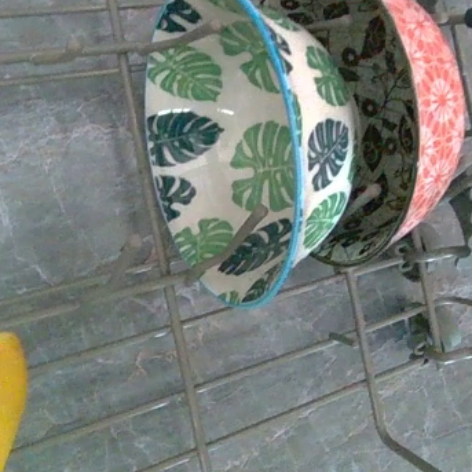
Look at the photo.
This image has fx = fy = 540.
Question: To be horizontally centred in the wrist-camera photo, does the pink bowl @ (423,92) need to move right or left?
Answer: left

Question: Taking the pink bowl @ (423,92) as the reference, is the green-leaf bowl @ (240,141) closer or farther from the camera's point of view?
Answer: farther

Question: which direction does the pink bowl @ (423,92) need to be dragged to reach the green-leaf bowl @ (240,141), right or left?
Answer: left

